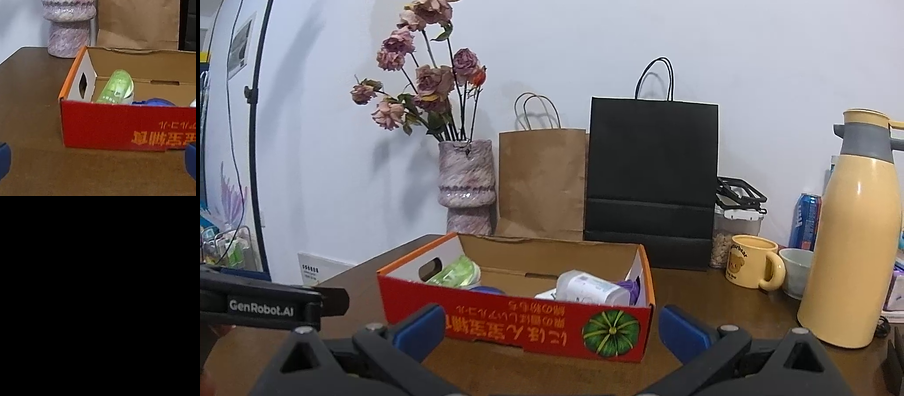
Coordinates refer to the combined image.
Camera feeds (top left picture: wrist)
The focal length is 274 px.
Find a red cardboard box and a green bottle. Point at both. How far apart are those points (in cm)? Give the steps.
Red cardboard box: pixel (178, 128), depth ≈ 31.5 cm
Green bottle: pixel (115, 87), depth ≈ 38.9 cm
Difference in the image plane ≈ 8.5 cm
Depth difference = 38.9 − 31.5 = 7.4 cm
Total distance = √(difference in the image plane² + depth difference²) = √(8.5² + 7.4²) = 11.3 cm
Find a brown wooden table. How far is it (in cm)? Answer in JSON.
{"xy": [13, 96], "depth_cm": 47.3}
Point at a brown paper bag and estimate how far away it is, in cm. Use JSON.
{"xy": [138, 1], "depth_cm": 63.8}
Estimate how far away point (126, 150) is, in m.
0.337
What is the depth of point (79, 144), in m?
0.339
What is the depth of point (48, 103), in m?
0.452
